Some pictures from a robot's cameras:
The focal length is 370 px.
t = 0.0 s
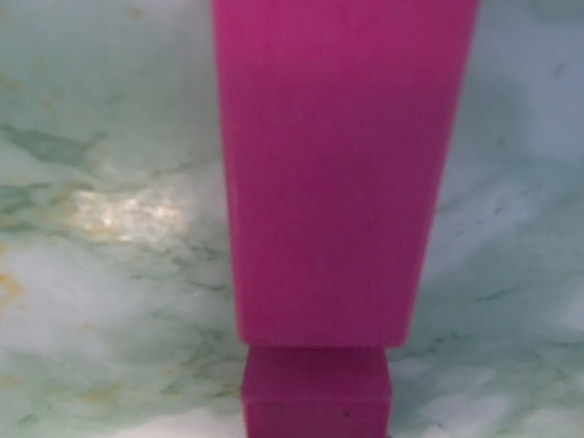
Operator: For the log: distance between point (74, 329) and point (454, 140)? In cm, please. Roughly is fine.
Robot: 8 cm
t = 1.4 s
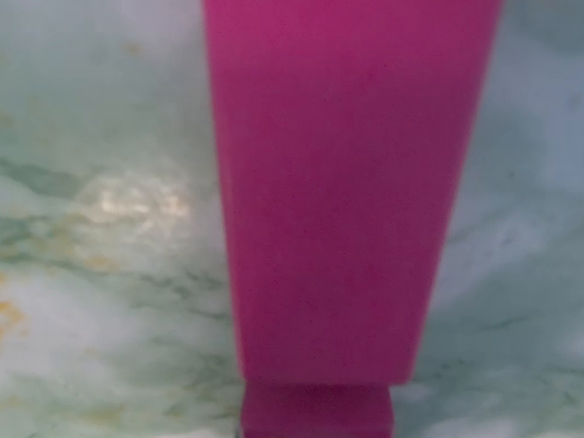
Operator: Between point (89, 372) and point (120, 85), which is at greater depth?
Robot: point (89, 372)
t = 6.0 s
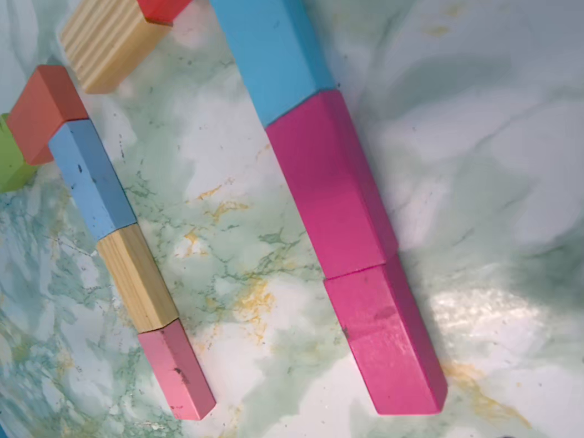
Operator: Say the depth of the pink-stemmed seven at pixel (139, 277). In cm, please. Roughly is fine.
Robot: 22 cm
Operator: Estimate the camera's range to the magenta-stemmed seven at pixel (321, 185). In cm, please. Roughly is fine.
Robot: 14 cm
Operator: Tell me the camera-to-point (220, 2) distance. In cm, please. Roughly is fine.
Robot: 14 cm
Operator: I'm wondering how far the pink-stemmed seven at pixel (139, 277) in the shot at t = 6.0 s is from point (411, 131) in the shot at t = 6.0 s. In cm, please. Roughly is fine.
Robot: 17 cm
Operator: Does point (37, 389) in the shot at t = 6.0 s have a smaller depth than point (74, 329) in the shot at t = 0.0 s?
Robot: no
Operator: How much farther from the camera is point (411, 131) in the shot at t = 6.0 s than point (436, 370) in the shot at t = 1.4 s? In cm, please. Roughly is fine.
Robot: 5 cm
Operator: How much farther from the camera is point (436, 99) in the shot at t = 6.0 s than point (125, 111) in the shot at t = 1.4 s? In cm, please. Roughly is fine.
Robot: 7 cm
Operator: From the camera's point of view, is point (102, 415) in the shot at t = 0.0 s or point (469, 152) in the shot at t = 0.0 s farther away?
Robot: point (102, 415) in the shot at t = 0.0 s
